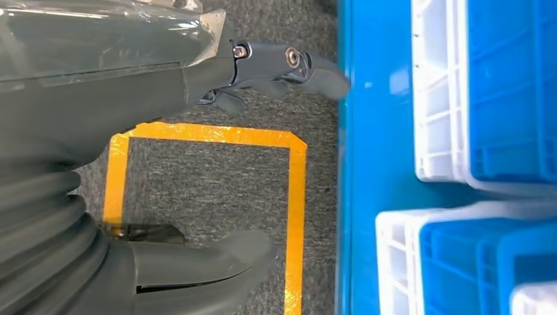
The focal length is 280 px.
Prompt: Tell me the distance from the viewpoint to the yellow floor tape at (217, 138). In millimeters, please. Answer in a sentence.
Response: The yellow floor tape at (217, 138) sits 502 millimeters from the camera.

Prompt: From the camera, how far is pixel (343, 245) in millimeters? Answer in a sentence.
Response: The depth of pixel (343, 245) is 351 millimeters.

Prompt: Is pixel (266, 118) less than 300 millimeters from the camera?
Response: No.

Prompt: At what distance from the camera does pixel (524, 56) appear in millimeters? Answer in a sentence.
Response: Pixel (524, 56) sits 219 millimeters from the camera.

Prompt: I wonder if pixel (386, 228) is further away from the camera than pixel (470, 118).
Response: Yes.

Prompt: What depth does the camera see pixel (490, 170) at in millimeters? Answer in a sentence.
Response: From where the picture was taken, pixel (490, 170) is about 248 millimeters away.

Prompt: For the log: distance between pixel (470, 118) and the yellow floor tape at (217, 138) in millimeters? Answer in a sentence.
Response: The real-world distance between pixel (470, 118) and the yellow floor tape at (217, 138) is approximately 376 millimeters.

